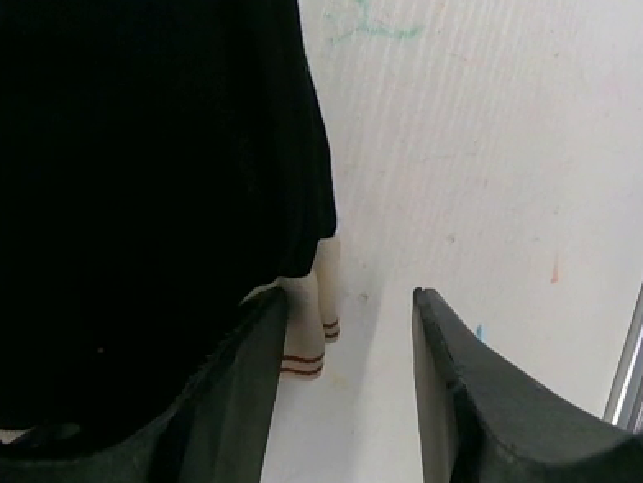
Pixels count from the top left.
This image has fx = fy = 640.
Q: Checking: how far is point x=5, y=76 from my camera right now? Use millimeters. Number only.
A: 104
Q: point x=107, y=59 vs point x=196, y=393, which is further away
A: point x=107, y=59
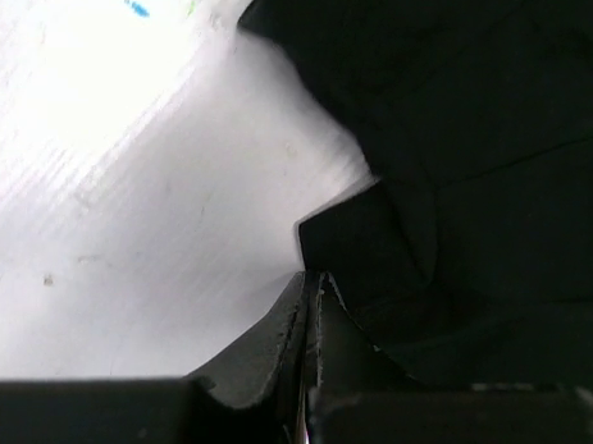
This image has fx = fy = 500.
Q: Checking: how far is point x=509, y=316 from my camera right now? Use millimeters. Number only.
A: 160
Q: point x=308, y=239 vs point x=181, y=384, which is further away
A: point x=308, y=239
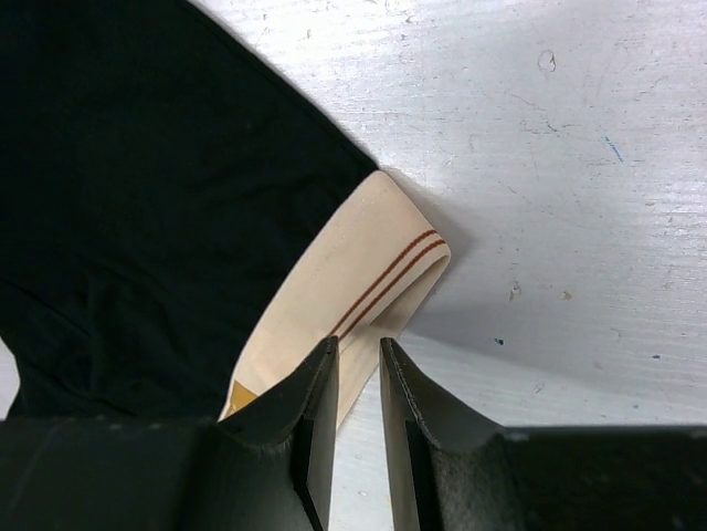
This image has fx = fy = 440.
Q: Checking: how far is point x=474, y=248 from my camera right now? Use millimeters. Number only.
A: 136
Q: point x=298, y=29 vs point x=60, y=288, which is further away
A: point x=60, y=288
